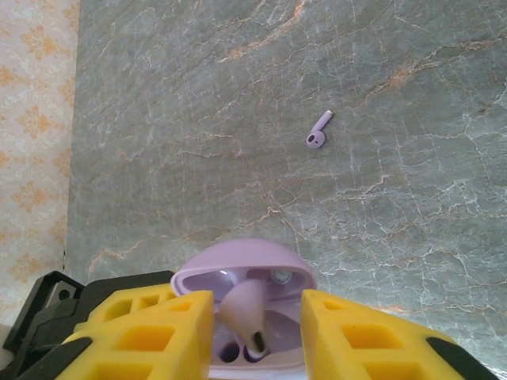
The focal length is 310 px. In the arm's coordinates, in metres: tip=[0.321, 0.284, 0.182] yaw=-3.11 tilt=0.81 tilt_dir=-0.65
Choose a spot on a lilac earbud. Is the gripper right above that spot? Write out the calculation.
Lilac earbud: pixel (244, 310)
Where the gripper would land: (268, 299)
Offset right in the image ≈ -0.005 m
Offset up in the image ≈ -0.004 m
Image right, in the arm's axes = (cos(yaw), sin(yaw)) = (cos(-3.11), sin(-3.11)) = (-1.000, -0.032)
Image up, in the arm's axes = (-sin(yaw), cos(yaw)) = (0.032, -1.000)
Move = offset right × image right + offset up × image up = -0.005 × (-1.000, -0.032) + (-0.004) × (0.032, -1.000) = (0.005, 0.004) m
Target = tip + move = (0.321, 0.284) + (0.005, 0.004) = (0.326, 0.288) m
Length of the move = √(0.005² + 0.004²) = 0.006 m
Lined up (within 0.02 m)? 0.006 < 0.02, so yes
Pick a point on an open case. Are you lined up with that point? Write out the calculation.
Open case: pixel (238, 261)
Where the gripper would land: (268, 299)
Offset right in the image ≈ -0.006 m
Offset up in the image ≈ 0.012 m
Image right, in the arm's axes = (cos(yaw), sin(yaw)) = (cos(-3.11), sin(-3.11)) = (-1.000, -0.032)
Image up, in the arm's axes = (-sin(yaw), cos(yaw)) = (0.032, -1.000)
Move = offset right × image right + offset up × image up = -0.006 × (-1.000, -0.032) + 0.012 × (0.032, -1.000) = (0.006, -0.012) m
Target = tip + move = (0.321, 0.284) + (0.006, -0.012) = (0.327, 0.272) m
Length of the move = √(0.006² + (-0.012)²) = 0.013 m
Lined up (within 0.02 m)? 0.013 < 0.02, so yes
